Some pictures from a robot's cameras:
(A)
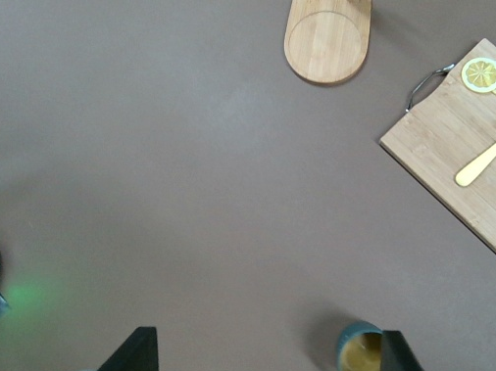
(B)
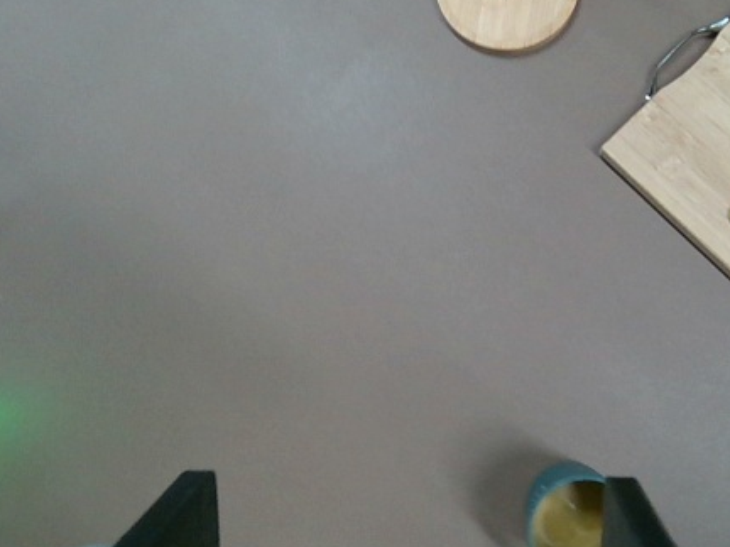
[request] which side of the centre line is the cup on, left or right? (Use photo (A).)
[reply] Right
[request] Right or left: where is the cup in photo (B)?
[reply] Right
